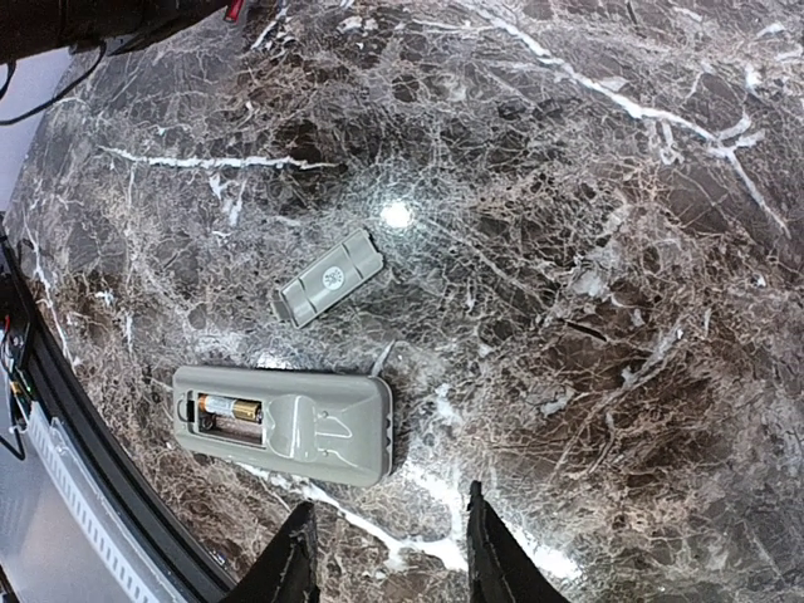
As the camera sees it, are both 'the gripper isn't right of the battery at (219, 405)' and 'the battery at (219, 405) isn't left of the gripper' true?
no

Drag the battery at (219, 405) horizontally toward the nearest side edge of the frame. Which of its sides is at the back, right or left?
right

